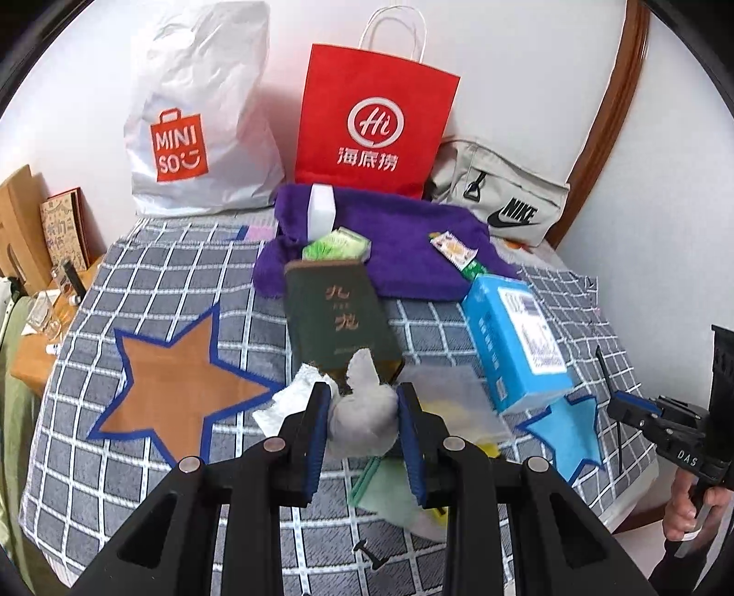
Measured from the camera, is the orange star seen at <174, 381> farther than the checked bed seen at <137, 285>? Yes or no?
no
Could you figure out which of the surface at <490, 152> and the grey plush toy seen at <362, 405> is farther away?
the surface at <490, 152>
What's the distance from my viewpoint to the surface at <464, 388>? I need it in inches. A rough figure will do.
~10 inches
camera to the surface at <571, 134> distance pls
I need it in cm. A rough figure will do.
~51 centimeters
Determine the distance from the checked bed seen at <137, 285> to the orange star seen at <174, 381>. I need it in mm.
~154 millimeters
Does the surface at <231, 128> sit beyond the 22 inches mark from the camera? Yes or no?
no
